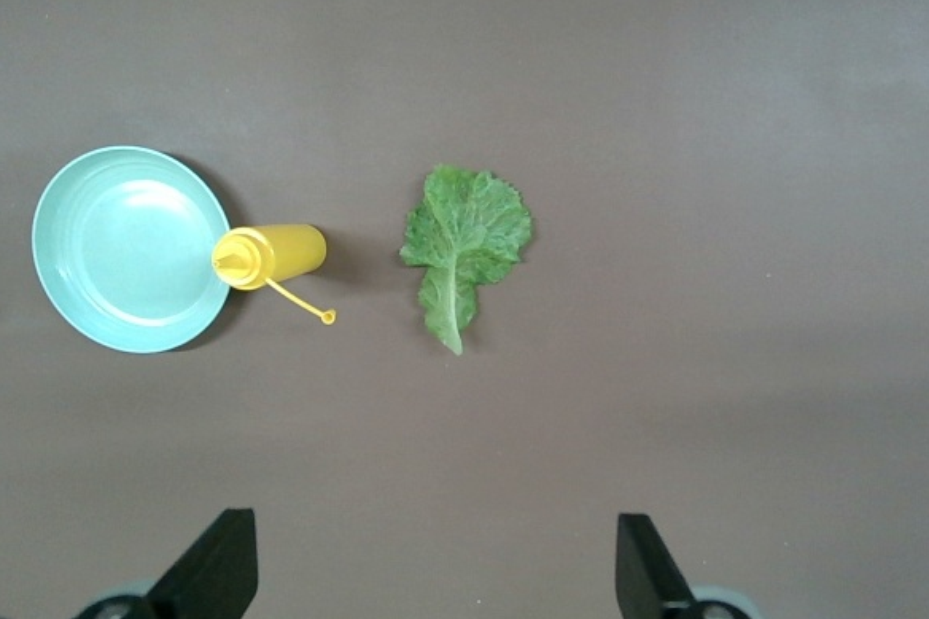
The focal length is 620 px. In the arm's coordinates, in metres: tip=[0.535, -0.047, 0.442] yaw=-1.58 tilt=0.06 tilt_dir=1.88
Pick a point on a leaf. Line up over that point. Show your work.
Leaf: pixel (470, 228)
Spot straight below the gripper: (493, 304)
Gap right in the image ≈ -0.021 m
Gap up in the image ≈ 0.074 m
Image right, in the arm's axes = (cos(yaw), sin(yaw)) = (cos(-1.58), sin(-1.58)) = (-0.009, -1.000)
Image up, in the arm's axes = (-sin(yaw), cos(yaw)) = (1.000, -0.009)
Move = gap right * image right + gap up * image up = -0.021 * (-0.009, -1.000) + 0.074 * (1.000, -0.009) = (0.074, 0.020) m
Goal = tip + move = (0.535, -0.047) + (0.074, 0.020) = (0.609, -0.027) m
Distance to move = sqrt(0.074^2 + 0.020^2) = 0.077 m
Already lined up (within 0.02 m)? 0.077 >= 0.02, so no
